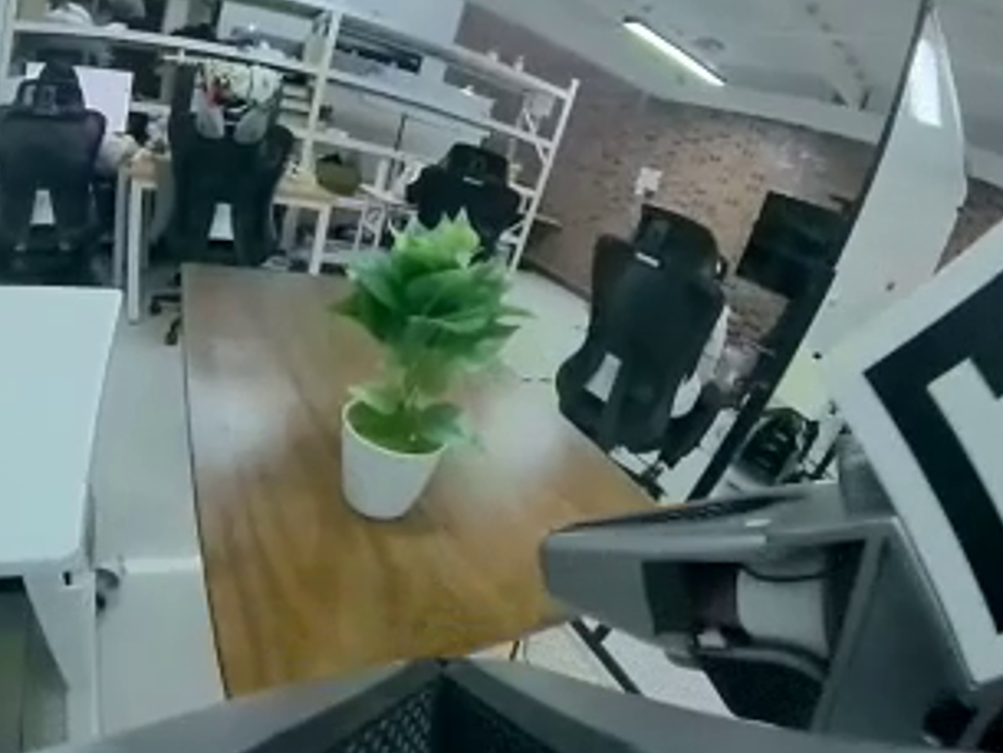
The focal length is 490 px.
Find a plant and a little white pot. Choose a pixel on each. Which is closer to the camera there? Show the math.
Plant: at (432, 304), depth ~ 40.6 cm
Little white pot: at (383, 481), depth ~ 48.9 cm
Comparison: 40.6 < 48.9
Closer to the camera: plant
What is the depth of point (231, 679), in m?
0.33
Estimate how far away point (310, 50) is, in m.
2.75
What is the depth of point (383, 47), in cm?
331.5
